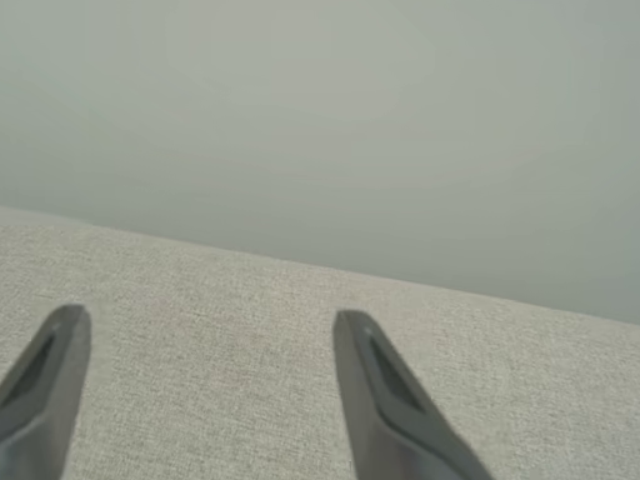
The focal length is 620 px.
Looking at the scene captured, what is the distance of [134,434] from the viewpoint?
10.48 inches

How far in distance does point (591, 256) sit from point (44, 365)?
584 mm

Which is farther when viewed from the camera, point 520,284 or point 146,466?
point 520,284

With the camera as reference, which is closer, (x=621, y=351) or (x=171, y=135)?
(x=621, y=351)

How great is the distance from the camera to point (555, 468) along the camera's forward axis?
1.017 ft

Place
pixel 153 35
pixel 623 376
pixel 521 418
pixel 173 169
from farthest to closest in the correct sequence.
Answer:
pixel 173 169 > pixel 153 35 > pixel 623 376 > pixel 521 418

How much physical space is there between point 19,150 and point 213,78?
9.35 inches

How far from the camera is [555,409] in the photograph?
13.67 inches

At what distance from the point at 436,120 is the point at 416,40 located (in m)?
0.069

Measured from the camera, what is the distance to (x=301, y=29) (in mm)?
519

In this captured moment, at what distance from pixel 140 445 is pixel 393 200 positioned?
1.246 ft

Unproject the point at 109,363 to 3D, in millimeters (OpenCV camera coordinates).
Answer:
(-107, 64, 301)

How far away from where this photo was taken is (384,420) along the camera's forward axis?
8.6 centimetres

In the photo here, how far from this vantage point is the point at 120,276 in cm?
37.2

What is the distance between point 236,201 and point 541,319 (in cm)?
30.0

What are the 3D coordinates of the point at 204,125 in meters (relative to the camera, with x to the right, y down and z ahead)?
(-0.108, -0.107, 0.572)

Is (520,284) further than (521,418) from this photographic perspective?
Yes

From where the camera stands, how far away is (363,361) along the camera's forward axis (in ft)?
0.316

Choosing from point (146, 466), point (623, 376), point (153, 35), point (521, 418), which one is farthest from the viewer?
point (153, 35)

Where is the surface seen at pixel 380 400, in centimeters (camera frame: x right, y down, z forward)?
(0.8, 2.3, 8.8)

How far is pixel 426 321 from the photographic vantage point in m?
0.394

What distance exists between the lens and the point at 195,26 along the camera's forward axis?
526 millimetres

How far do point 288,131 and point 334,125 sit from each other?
0.041 meters
